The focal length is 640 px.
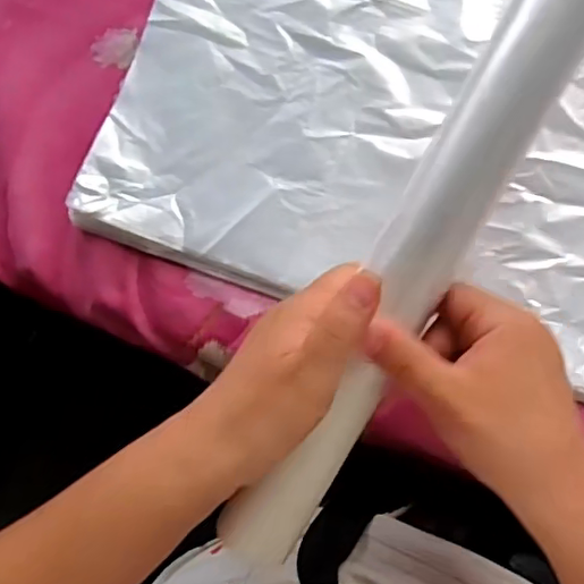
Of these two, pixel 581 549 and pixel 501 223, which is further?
pixel 501 223

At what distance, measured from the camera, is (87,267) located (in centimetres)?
40.8

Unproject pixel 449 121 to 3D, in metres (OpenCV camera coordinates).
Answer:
(0.071, -0.077, 0.278)

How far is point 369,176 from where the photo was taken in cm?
36.7

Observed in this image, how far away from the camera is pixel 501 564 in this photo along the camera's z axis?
1.232ft

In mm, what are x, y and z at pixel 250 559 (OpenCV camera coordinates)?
(-19, 127, 319)

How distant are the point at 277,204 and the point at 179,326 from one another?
0.092 meters

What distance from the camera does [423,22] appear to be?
14.36 inches

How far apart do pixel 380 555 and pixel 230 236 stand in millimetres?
199

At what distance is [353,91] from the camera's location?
1.216 feet

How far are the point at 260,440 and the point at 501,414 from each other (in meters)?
0.098

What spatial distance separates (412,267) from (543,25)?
0.390 feet

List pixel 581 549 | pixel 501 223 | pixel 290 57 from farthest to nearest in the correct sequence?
1. pixel 290 57
2. pixel 501 223
3. pixel 581 549

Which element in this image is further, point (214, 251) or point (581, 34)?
point (214, 251)

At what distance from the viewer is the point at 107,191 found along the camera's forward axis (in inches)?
15.38

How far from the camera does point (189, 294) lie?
394 millimetres

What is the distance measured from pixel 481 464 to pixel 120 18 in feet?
1.117

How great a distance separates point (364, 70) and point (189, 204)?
0.427 feet

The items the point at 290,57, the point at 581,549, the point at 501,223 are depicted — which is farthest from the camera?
the point at 290,57

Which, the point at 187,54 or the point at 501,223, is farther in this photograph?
the point at 187,54

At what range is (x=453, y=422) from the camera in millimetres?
269

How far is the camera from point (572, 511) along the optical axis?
0.250m

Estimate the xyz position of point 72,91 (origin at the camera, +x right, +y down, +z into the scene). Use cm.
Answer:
(-13.7, -12.8, 41.5)
